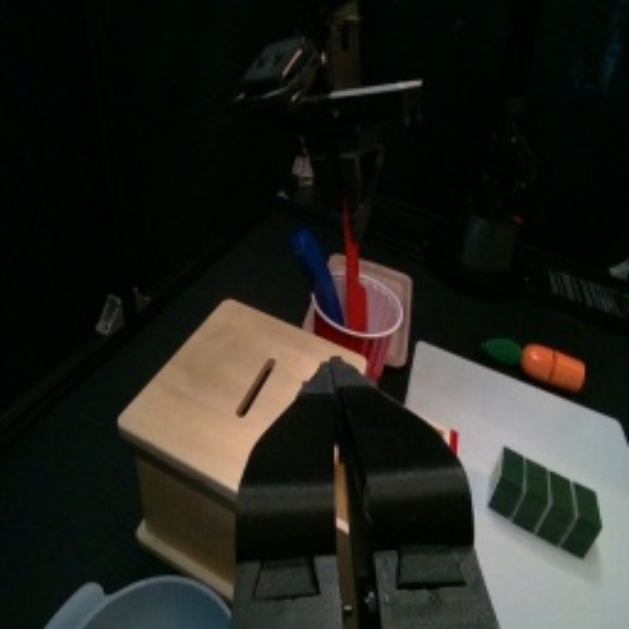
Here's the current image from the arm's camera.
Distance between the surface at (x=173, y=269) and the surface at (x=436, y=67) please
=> 66.3 centimetres
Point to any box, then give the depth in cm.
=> (x=234, y=406), 31.4 centimetres
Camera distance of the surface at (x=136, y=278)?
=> 56.6 centimetres
